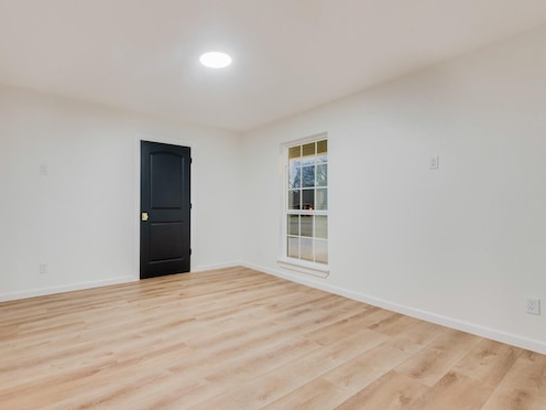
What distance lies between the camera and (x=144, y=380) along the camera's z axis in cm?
168

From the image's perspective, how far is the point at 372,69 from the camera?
303 cm

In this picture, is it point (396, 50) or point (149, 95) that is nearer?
point (396, 50)

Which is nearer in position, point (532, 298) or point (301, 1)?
point (301, 1)

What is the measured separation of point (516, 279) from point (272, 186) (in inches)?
122

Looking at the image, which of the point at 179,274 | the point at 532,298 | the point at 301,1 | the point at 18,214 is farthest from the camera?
the point at 179,274

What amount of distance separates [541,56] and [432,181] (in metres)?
1.14

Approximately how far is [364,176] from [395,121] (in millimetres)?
652

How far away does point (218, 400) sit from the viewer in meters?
1.56

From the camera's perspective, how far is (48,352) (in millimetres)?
1934

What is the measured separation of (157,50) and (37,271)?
2884 millimetres

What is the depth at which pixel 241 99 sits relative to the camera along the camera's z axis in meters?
3.71

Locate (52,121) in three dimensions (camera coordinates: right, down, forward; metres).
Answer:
(-2.71, -1.02, 3.29)

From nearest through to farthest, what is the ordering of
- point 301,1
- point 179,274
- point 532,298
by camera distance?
1. point 301,1
2. point 532,298
3. point 179,274

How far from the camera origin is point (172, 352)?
80.5 inches

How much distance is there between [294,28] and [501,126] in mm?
1854

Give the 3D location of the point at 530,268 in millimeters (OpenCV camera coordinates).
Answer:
(1952, 494, 2438)

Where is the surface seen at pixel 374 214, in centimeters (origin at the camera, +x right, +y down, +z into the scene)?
(112, 11, 339)

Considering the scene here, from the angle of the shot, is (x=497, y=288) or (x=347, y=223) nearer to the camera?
(x=497, y=288)

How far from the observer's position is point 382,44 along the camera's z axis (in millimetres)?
2586

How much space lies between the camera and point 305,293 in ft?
12.1

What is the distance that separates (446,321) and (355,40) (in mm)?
2603

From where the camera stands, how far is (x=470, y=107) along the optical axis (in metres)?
2.75
